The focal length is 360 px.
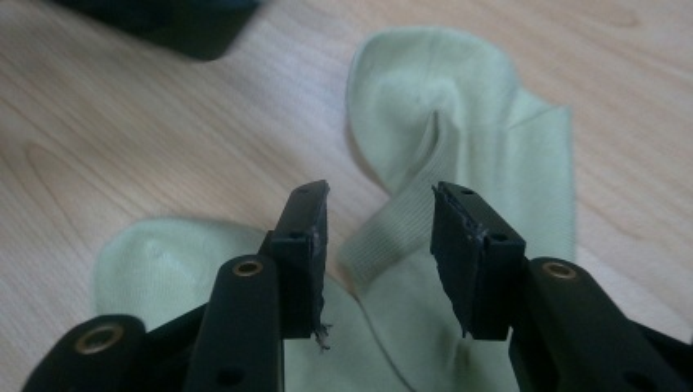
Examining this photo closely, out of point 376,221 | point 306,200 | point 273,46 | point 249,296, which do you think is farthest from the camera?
point 273,46

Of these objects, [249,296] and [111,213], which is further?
[111,213]

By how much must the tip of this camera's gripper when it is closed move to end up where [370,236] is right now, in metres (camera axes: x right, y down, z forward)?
(-0.001, 0.006, 0.003)

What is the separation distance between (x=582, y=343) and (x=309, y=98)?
0.13m

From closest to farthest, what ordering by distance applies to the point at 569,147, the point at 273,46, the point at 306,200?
the point at 306,200
the point at 569,147
the point at 273,46

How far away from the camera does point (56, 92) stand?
0.490 feet

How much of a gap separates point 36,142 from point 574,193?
214 millimetres

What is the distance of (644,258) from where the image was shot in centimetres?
13.3

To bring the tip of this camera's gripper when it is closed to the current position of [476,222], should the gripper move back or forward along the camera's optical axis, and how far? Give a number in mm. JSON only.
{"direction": "back", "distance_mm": 37}

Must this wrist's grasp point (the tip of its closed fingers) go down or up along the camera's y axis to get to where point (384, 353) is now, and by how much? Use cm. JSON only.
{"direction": "down", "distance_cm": 3.8}

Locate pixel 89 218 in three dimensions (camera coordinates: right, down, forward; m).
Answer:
(-0.097, 0.009, 0.134)

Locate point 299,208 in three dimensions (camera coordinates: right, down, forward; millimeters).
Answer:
(-11, 3, 85)

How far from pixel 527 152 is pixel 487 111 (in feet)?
0.07

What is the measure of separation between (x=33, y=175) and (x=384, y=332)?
147 mm

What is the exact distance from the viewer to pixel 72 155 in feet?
0.46

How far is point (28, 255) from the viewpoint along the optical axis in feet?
0.42

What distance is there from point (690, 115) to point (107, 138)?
0.25 meters

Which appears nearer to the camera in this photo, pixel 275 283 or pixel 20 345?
pixel 275 283

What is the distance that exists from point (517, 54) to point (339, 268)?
0.415ft

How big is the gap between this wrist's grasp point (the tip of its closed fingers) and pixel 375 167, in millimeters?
33

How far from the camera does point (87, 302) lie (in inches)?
4.72

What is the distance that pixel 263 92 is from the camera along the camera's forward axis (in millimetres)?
151

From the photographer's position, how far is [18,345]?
0.12 m

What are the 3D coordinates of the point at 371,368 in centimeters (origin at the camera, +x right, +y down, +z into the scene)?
(0.7, 4.8, 9.8)

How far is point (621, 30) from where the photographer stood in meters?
0.17

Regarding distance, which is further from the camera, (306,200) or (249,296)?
(306,200)

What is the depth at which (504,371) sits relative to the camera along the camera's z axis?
9.6 cm
